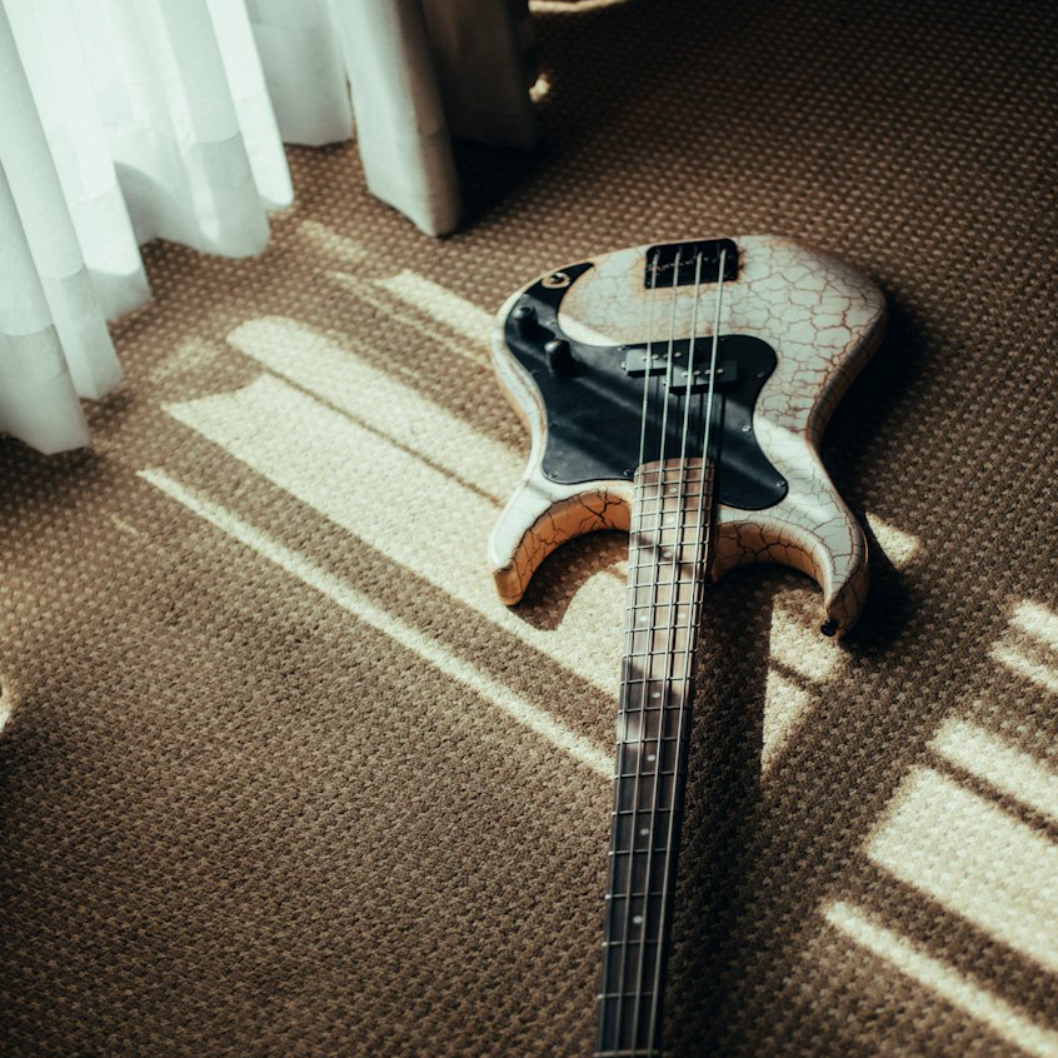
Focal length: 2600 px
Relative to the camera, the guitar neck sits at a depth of 6.8 feet.
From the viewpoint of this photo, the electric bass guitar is 7.3 feet away.
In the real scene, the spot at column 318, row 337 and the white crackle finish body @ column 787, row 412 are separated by 1.7 feet, point to point.
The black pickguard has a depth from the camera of 7.6 feet.
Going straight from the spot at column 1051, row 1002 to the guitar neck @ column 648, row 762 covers 1.2 feet.
